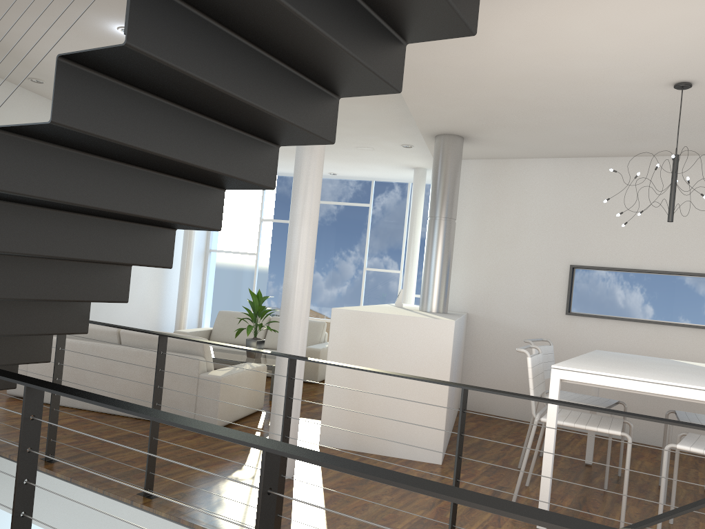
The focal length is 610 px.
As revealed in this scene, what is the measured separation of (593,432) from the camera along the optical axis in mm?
3831

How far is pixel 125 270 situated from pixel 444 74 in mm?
1987

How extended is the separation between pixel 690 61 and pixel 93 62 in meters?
2.66

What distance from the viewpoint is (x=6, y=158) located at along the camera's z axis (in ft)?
5.47

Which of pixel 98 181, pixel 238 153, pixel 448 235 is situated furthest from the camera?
pixel 448 235

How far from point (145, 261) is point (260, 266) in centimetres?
619

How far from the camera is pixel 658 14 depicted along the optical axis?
2.49 metres

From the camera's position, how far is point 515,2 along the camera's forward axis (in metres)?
2.50

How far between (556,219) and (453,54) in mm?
2384

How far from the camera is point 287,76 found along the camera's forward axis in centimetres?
192

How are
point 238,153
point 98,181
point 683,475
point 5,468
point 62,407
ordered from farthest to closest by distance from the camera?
point 62,407
point 683,475
point 5,468
point 238,153
point 98,181

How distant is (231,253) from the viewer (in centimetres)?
867

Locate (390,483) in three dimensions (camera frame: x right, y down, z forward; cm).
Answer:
(6, 34, 93)

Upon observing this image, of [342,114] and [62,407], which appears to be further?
[342,114]

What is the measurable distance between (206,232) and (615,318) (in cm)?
579

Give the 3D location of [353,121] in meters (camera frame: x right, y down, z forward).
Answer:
(0.01, -1.24, 5.33)

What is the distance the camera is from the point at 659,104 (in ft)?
11.6

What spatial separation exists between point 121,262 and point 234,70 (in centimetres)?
97

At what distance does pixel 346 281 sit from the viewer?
830 centimetres

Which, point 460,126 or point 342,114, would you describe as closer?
point 460,126

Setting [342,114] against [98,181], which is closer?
[98,181]

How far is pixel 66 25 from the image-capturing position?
377 centimetres

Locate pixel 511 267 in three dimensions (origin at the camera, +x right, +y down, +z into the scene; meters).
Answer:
(1.36, 0.02, 5.21)
